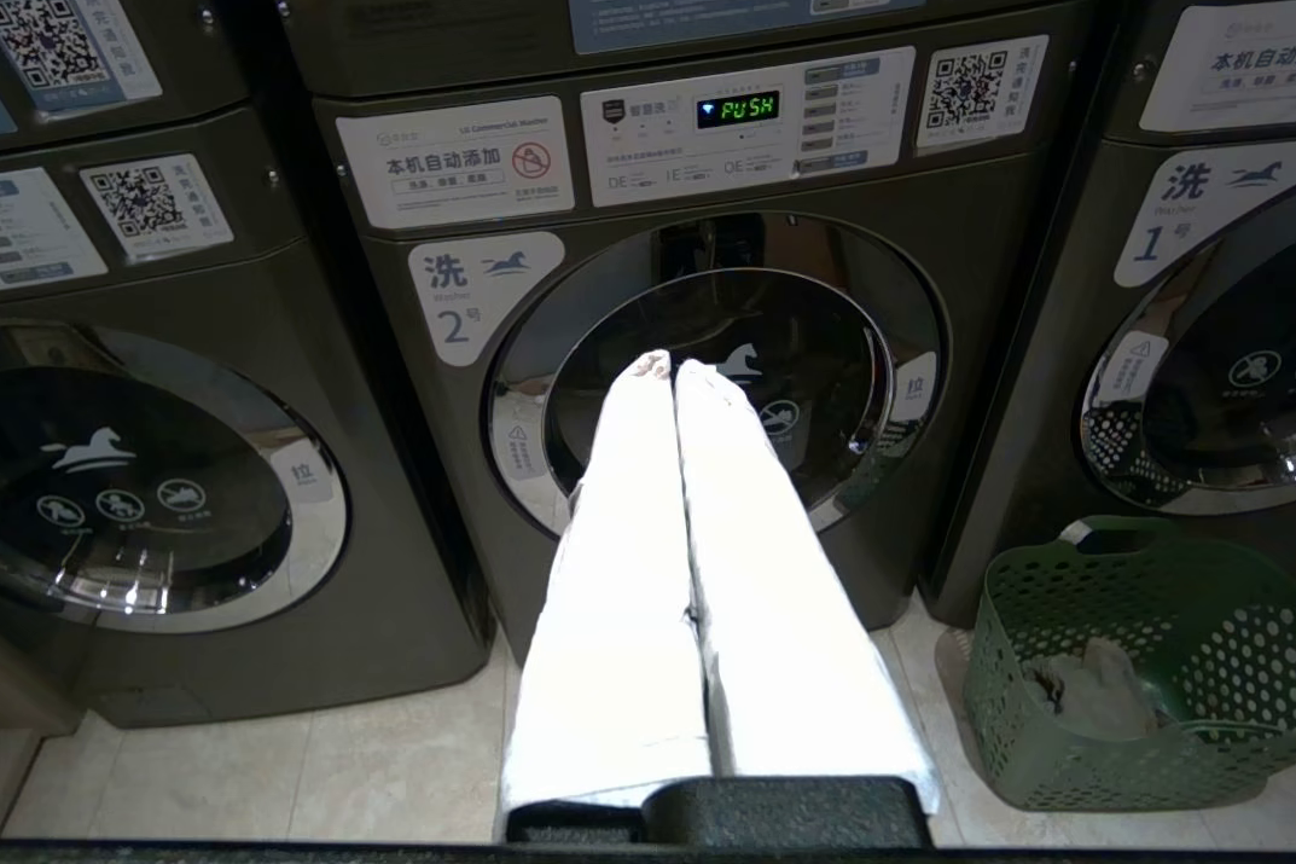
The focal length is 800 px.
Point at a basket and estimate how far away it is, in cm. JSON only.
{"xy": [1143, 671], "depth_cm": 125.9}
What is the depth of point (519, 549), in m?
1.111
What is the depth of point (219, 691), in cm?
129.1
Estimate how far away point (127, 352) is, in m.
0.817
